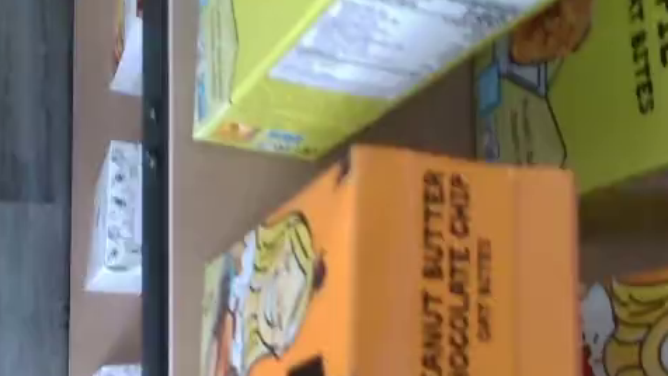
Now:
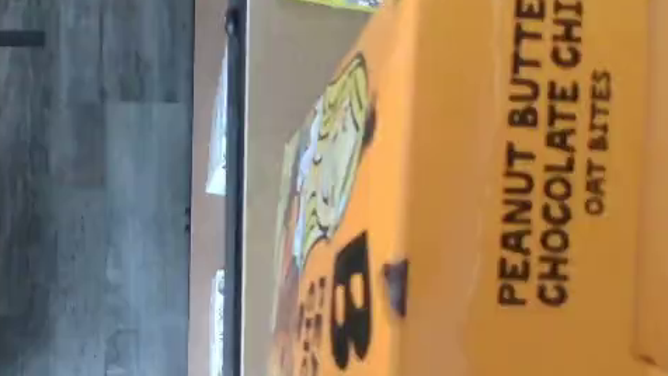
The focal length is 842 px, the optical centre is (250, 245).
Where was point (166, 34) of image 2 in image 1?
[42, 137]
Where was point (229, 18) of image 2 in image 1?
[151, 156]
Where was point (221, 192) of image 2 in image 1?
[103, 290]
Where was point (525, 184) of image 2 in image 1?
[436, 320]
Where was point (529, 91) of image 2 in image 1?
[436, 254]
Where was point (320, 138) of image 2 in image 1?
[256, 269]
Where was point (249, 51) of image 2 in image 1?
[174, 184]
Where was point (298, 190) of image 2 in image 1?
[231, 308]
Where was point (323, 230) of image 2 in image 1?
[269, 348]
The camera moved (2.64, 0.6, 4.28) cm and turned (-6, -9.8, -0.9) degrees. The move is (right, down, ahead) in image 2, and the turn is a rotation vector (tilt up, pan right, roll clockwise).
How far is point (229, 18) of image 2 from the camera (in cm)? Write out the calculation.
Same point in image 1: (151, 156)
Lens distortion: small
With the camera's turn undone = (151, 156) rotated by (6, 9.8, 0.9) degrees = (297, 66)
Parallax in x = 297 − 229 = 68 px
Pixels from centre = 297 − 250 = 47 px
Depth = (focal length × move right − pixels from centre × move ahead) ÷ parallax = (842 × 2.64 − 47 × 4.28) ÷ 68 = (2222.88 − 201.16) ÷ 68 = 2021.72 ÷ 68 = 29.7 cm
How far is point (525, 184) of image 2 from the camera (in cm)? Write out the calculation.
Same point in image 1: (436, 320)
Lens distortion: small
With the camera's turn undone = (436, 320) rotated by (6, 9.8, 0.9) degrees = (593, 237)
Parallax in x = 593 − 525 = 68 px
Pixels from centre = 593 − 250 = 343 px
Depth = (focal length × move right − pixels from centre × move ahead) ÷ parallax = (842 × 2.64 − 343 × 4.28) ÷ 68 = (2222.88 − 1468.04) ÷ 68 = 754.84 ÷ 68 = 11.1 cm
